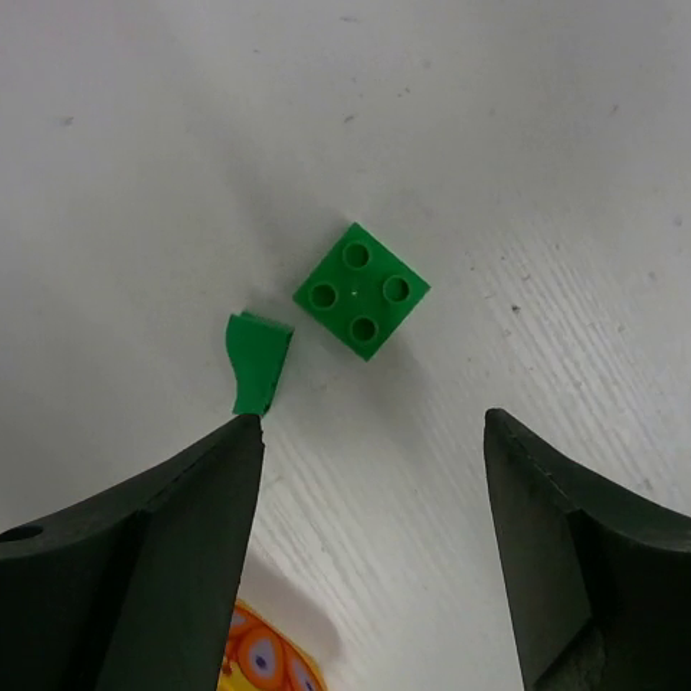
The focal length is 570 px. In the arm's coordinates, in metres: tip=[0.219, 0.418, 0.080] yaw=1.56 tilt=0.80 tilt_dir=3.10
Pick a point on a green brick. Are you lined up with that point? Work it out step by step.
Green brick: at (363, 291)
Spot straight below the gripper: (374, 394)
Offset right in the picture: about -0.002 m
Offset up in the picture: about 0.035 m
Picture right, in the arm's axes = (cos(yaw), sin(yaw)) = (cos(1.56), sin(1.56)) = (0.011, 1.000)
Picture up, in the arm's axes = (-sin(yaw), cos(yaw)) = (-1.000, 0.011)
Move = offset right * picture right + offset up * picture up = -0.002 * (0.011, 1.000) + 0.035 * (-1.000, 0.011) = (-0.035, -0.002) m
Target = tip + move = (0.219, 0.418) + (-0.035, -0.002) = (0.184, 0.416) m
Length of the move = sqrt((-0.035)^2 + (-0.002)^2) = 0.035 m
Lined up (within 0.02 m)? 0.035 >= 0.02, so no
